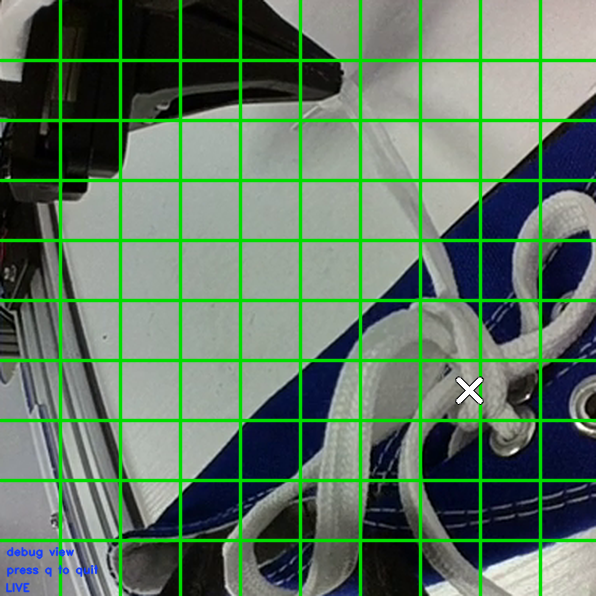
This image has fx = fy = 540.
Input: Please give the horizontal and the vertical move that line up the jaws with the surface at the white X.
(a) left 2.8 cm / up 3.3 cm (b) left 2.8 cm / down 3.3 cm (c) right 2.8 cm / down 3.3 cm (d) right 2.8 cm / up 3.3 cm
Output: (d)
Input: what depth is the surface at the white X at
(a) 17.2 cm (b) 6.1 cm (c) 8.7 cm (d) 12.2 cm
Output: (c)
